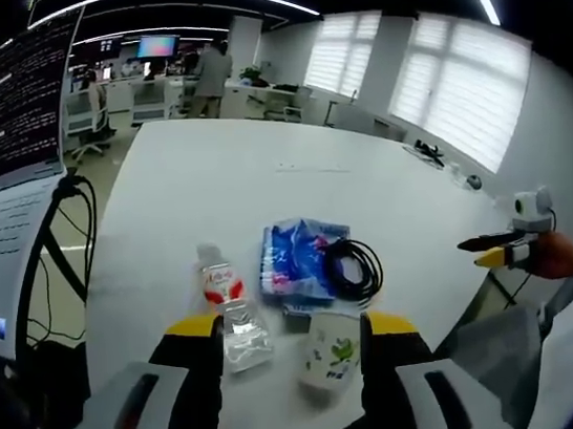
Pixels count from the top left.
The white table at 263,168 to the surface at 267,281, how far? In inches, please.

16.0 inches.

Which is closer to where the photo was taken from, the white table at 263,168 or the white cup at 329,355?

The white cup.

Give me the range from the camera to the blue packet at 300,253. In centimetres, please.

33.4 centimetres.

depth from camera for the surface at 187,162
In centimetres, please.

57.2 centimetres.

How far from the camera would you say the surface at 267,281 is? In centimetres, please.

28.7 centimetres.

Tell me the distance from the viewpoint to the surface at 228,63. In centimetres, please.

224.2 centimetres.

